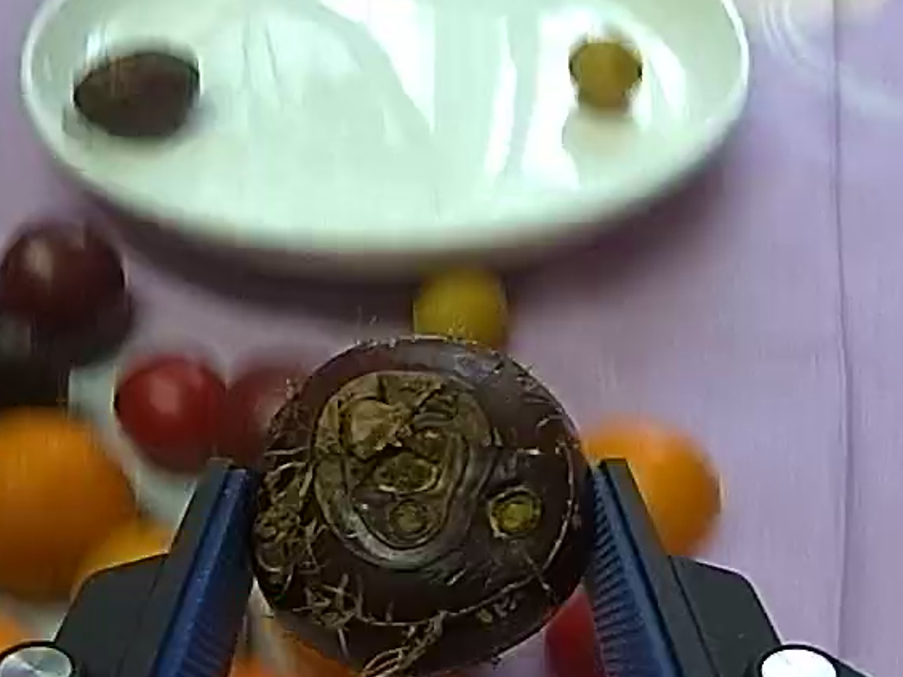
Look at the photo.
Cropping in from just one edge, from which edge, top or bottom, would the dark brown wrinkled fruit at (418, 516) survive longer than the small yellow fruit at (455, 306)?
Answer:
Top
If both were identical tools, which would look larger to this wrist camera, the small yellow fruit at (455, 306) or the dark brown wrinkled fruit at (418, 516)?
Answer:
The dark brown wrinkled fruit
